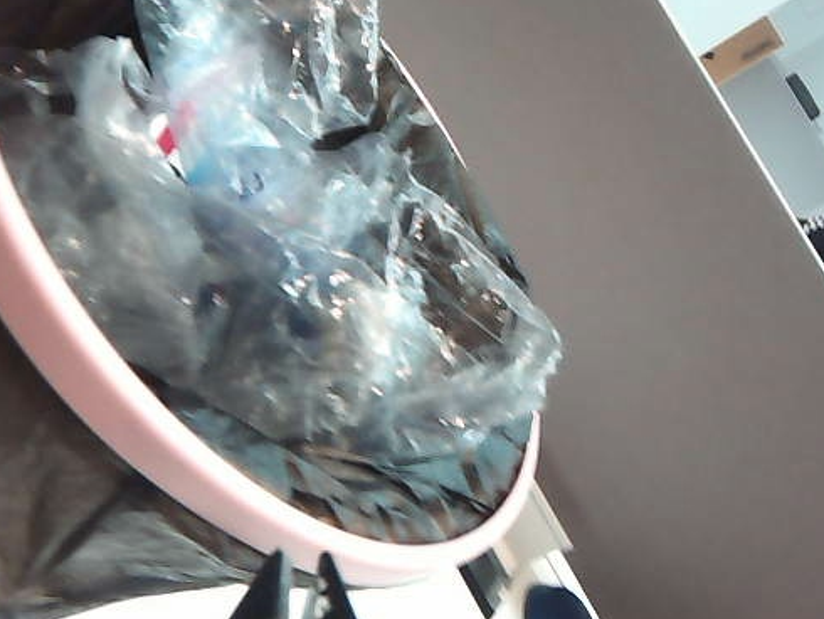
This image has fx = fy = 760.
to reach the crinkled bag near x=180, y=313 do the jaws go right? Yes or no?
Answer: No.
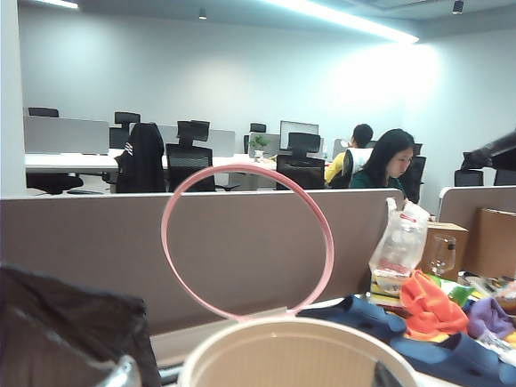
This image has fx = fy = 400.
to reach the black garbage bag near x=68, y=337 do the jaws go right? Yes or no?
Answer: No.
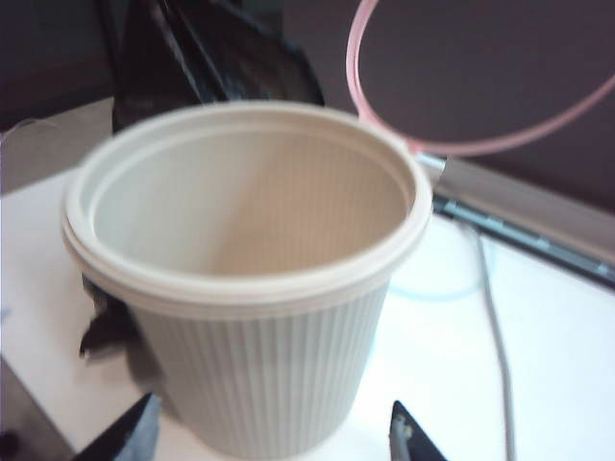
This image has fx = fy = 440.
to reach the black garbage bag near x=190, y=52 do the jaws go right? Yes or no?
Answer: No.
